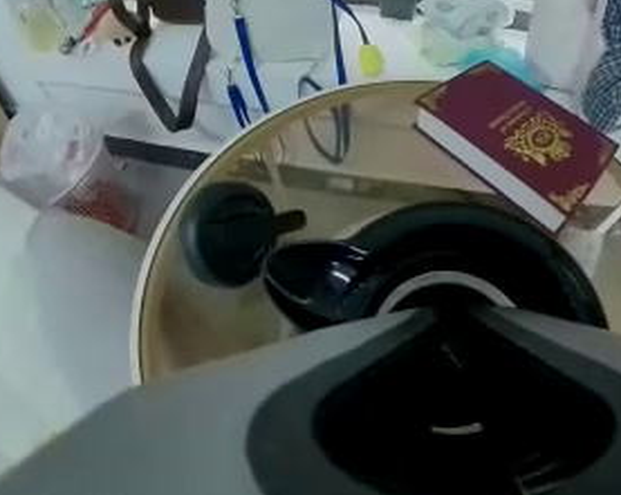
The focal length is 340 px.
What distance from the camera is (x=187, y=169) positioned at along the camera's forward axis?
3.423ft

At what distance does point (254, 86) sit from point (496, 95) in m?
0.45

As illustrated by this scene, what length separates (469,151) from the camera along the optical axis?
13.15 inches

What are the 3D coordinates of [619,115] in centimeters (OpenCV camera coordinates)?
(51.5, -20.2, 38.2)

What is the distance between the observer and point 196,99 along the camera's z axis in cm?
65.2

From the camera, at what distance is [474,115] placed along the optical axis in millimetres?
341

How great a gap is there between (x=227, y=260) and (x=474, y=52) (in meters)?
0.54

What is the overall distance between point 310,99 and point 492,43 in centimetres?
37.2

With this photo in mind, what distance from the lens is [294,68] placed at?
57.5cm

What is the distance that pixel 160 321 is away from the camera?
37.9 centimetres

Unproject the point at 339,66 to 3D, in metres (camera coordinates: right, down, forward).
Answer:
(0.034, -0.300, 0.522)

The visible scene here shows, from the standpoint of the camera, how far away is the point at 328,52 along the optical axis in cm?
53.1

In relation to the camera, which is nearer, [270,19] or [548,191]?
[548,191]

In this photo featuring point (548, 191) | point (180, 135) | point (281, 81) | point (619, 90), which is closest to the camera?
point (548, 191)

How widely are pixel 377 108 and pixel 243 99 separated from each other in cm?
31.9

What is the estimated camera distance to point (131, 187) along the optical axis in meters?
1.05

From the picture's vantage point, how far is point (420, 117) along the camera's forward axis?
1.241 feet

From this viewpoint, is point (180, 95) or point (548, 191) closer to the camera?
point (548, 191)

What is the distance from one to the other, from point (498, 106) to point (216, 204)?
1.089ft

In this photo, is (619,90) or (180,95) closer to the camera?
(619,90)

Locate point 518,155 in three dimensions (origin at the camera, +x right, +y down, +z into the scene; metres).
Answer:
(0.218, -0.091, 0.304)

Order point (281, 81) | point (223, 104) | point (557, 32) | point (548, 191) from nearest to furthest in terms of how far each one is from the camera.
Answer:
point (548, 191), point (557, 32), point (281, 81), point (223, 104)

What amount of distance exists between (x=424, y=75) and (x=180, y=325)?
1.755 ft
